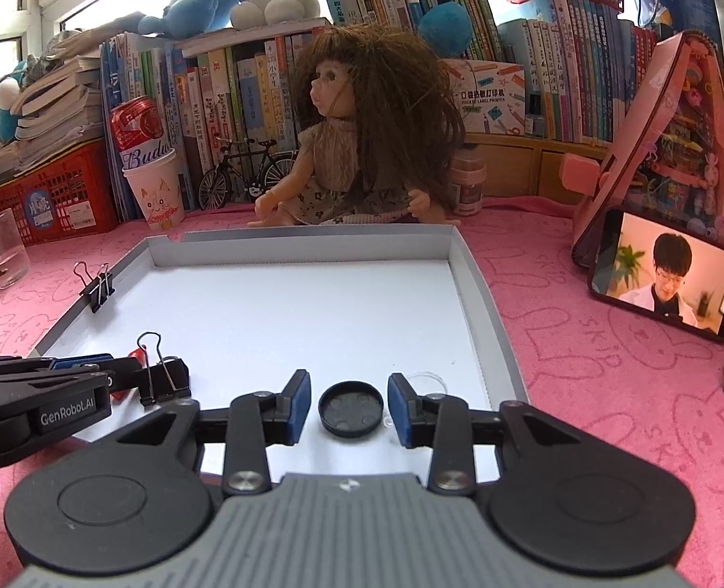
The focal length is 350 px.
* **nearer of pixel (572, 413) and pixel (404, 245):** pixel (572, 413)
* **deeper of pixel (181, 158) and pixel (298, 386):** pixel (181, 158)
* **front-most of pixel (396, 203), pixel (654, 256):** pixel (654, 256)
